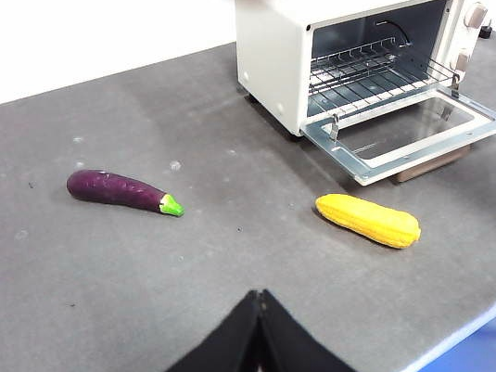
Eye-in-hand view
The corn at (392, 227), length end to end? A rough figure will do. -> ~0.13 m.
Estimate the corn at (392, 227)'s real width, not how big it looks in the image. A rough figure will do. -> ~0.04 m.
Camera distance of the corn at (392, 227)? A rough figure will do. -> ~0.50 m.
